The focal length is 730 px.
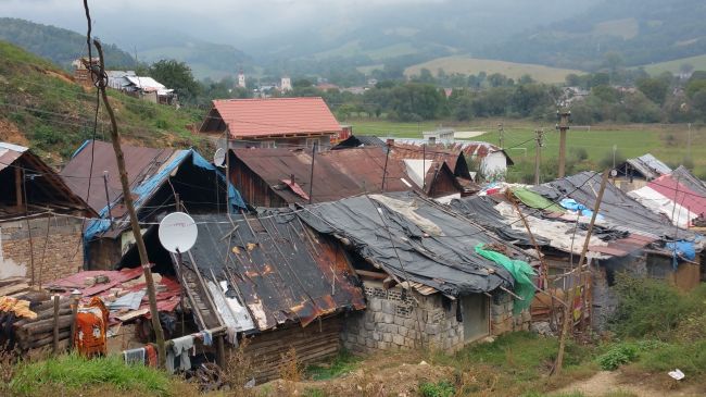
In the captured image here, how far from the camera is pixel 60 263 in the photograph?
17547mm

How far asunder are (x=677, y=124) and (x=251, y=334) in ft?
233

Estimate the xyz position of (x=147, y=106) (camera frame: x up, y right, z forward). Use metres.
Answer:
(5.50, -12.26, 43.44)

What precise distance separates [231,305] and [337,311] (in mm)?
2234

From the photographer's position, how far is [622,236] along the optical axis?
69.2 ft

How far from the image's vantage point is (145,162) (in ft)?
71.4

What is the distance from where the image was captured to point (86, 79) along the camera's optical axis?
4356 centimetres

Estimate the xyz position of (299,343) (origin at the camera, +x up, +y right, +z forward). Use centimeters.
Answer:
(-287, -107, 1447)

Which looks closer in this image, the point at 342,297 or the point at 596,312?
the point at 342,297

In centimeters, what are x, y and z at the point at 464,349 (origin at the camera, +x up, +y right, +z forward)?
(-314, 232, 1517)

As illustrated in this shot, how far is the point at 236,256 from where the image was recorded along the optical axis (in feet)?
48.2

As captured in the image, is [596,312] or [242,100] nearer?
[596,312]

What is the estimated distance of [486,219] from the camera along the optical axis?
21.2 meters

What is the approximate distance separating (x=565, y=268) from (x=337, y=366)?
8141 millimetres

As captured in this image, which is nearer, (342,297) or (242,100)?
(342,297)

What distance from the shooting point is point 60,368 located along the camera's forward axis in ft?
29.8

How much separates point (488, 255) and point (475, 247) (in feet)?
1.72

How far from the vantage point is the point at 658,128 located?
7244 centimetres

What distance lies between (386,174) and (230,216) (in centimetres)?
1110

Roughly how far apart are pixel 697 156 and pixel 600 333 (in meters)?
44.9

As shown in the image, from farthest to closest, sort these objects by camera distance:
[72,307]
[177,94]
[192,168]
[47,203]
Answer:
[177,94]
[192,168]
[47,203]
[72,307]

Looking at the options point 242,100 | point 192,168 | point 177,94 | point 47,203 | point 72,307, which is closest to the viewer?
point 72,307

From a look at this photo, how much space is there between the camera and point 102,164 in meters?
22.8
